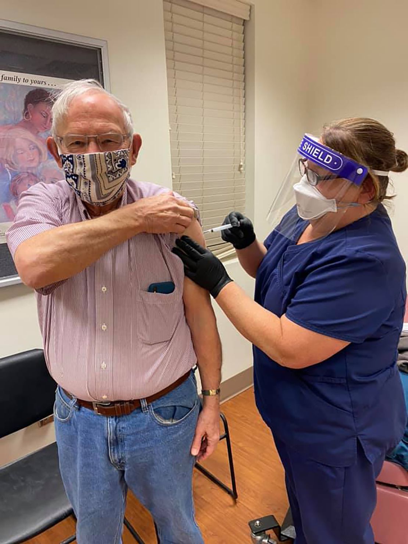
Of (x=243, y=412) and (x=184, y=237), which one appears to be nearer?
(x=184, y=237)

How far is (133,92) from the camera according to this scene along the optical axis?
6.31 ft

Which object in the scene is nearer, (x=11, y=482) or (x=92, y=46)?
(x=11, y=482)

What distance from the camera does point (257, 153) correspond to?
273cm

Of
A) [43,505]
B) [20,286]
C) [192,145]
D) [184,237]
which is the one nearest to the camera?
[184,237]

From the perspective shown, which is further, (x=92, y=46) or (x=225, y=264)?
(x=225, y=264)

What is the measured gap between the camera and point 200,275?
3.59 ft

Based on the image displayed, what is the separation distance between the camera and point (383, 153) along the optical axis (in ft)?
3.46

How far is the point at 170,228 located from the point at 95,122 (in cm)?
30

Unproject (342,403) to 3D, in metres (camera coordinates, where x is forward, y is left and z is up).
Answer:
(1.13, -0.40, -0.38)

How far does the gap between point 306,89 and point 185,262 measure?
258cm

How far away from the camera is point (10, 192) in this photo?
1562 millimetres

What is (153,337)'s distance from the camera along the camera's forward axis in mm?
988

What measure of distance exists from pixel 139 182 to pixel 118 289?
1.09 feet

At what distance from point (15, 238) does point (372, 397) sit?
106cm

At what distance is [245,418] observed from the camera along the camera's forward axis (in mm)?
2592

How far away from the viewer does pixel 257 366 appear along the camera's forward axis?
53.5 inches

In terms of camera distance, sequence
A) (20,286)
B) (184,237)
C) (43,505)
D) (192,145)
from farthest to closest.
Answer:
(192,145) → (20,286) → (43,505) → (184,237)

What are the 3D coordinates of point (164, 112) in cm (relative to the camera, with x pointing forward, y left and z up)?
(208, 21, 85)

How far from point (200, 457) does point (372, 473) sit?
0.54m

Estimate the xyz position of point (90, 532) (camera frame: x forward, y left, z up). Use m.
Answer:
(1.06, 0.31, -0.71)

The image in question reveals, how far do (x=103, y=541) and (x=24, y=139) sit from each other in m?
1.44

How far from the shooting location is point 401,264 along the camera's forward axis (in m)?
1.11
